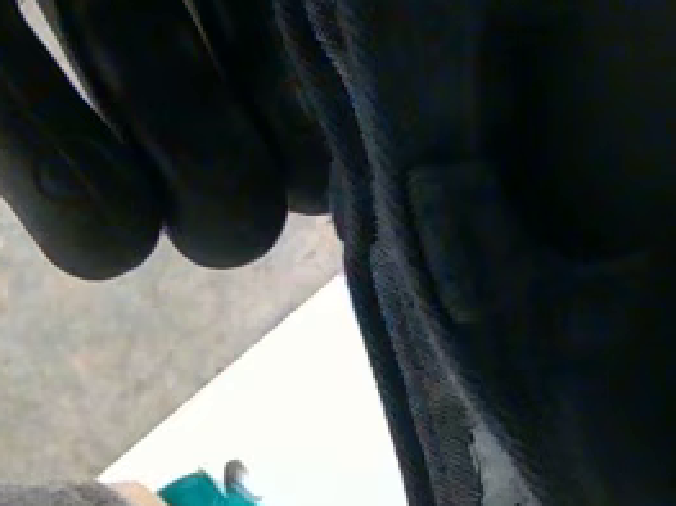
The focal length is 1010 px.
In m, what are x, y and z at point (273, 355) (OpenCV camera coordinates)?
(-0.042, 0.067, 0.657)

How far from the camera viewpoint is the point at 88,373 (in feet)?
2.187

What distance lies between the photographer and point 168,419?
2.220ft

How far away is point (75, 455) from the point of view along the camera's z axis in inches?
26.71

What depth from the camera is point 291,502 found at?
0.501 m

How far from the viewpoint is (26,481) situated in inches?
26.43

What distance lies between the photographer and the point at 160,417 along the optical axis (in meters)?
0.688

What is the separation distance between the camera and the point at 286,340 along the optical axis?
2.178 ft

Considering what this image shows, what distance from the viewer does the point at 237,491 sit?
512 millimetres

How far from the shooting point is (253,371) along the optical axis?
655 mm
